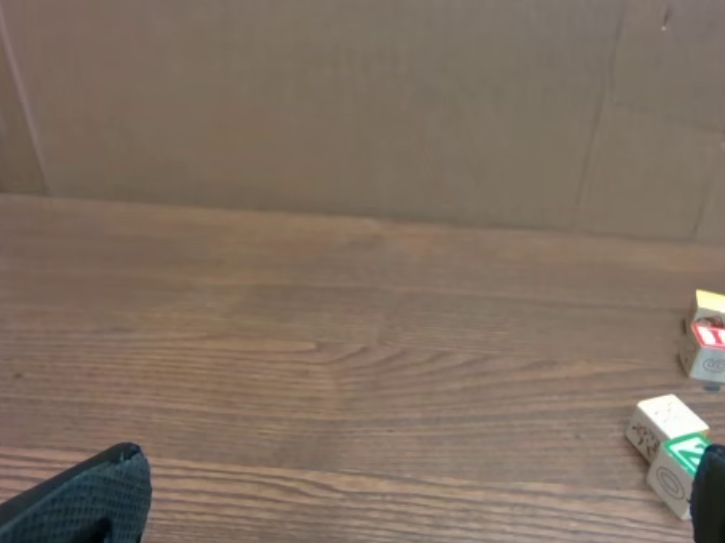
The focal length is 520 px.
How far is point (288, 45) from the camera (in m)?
0.532
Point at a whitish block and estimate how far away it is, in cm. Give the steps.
Pixel: (664, 418)
Edges: (629, 439), (690, 411)
Size in the image = sqrt((690 - 629)^2 + (439 - 411)^2) = 67 px
True size: about 4.0 cm
Distance = focal length * true size / size in the image = 520 * 4.0 / 67 = 31.0 cm
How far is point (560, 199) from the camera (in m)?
0.599
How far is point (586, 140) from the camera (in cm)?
56.4
